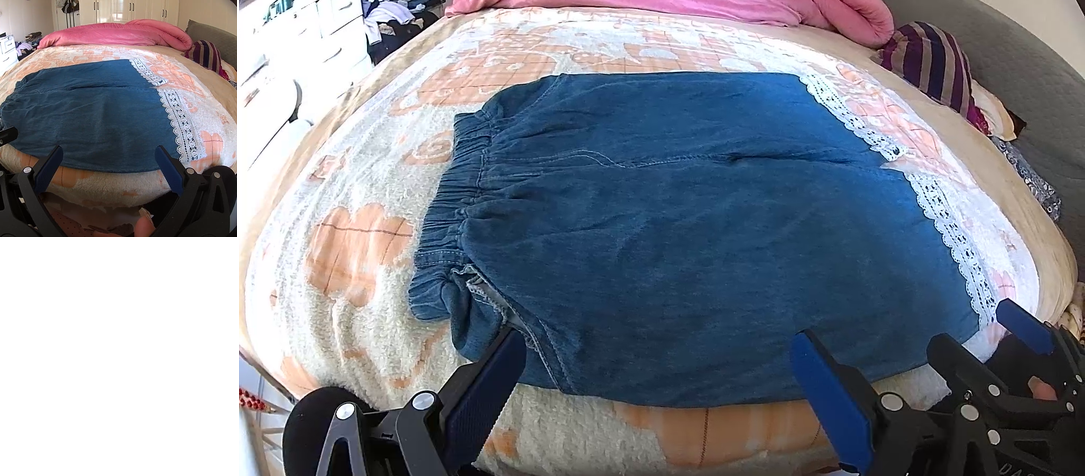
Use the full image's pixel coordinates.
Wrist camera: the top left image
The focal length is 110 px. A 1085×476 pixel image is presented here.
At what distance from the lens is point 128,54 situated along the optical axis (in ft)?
1.787

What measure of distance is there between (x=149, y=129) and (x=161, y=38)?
47.31 inches

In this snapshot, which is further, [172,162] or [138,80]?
[138,80]

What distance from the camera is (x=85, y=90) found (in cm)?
26.4

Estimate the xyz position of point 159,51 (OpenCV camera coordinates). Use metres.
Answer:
(0.342, -0.522, 0.732)

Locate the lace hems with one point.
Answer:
[184, 127]

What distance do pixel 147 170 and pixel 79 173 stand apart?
10.7 centimetres

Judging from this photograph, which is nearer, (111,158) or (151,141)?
(111,158)

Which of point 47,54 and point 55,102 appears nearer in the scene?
point 55,102

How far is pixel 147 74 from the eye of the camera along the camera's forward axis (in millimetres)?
378

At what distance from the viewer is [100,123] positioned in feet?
0.663

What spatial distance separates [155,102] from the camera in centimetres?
25.2

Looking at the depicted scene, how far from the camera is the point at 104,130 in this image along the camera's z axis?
0.191 m

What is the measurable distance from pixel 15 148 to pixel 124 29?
3.378 feet

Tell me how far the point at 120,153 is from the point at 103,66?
328 mm

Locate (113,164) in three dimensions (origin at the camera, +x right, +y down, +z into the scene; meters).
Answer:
(-0.007, 0.070, 0.159)

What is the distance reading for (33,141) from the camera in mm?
163

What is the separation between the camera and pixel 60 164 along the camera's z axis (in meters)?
0.153
